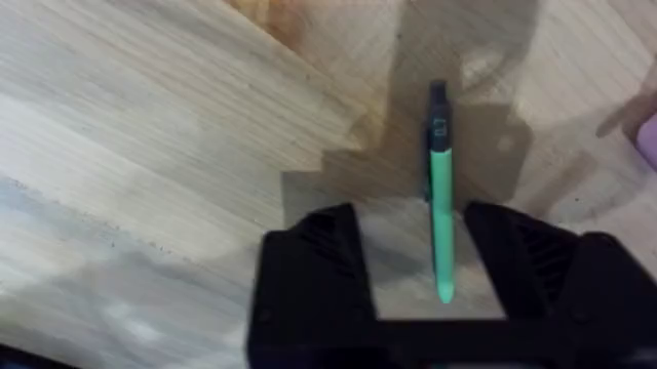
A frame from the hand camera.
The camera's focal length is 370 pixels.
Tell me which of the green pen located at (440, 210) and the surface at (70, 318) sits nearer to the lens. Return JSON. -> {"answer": "green pen located at (440, 210)"}
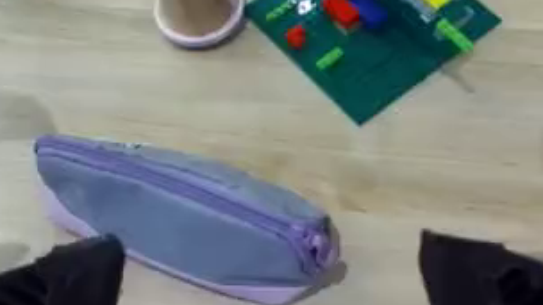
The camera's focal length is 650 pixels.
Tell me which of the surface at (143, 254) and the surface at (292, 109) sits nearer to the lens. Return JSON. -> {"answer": "surface at (143, 254)"}
